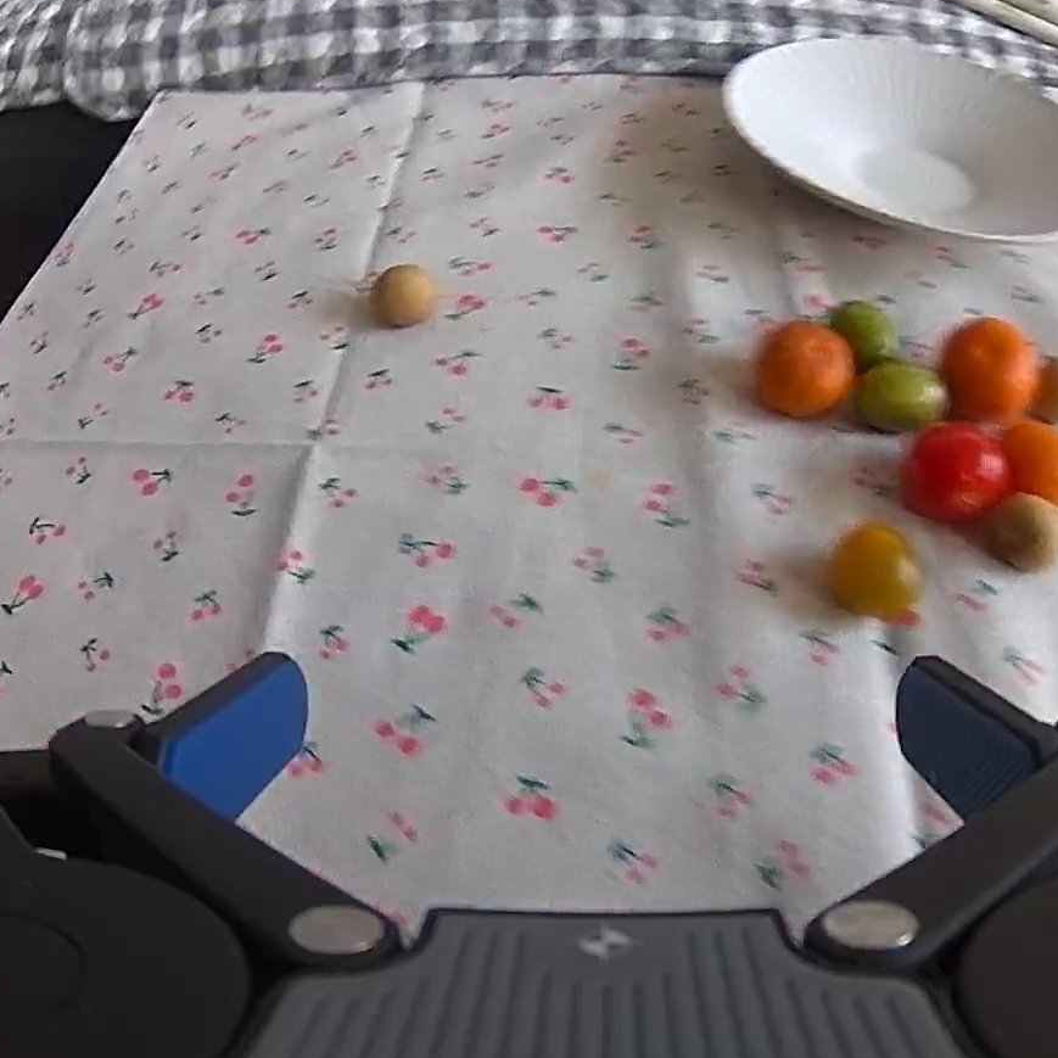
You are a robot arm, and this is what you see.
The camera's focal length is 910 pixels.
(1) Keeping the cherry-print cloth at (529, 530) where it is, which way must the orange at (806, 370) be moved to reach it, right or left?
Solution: Left.
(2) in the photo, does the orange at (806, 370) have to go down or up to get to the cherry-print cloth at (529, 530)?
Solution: Down.
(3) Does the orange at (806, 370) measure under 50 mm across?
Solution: Yes.
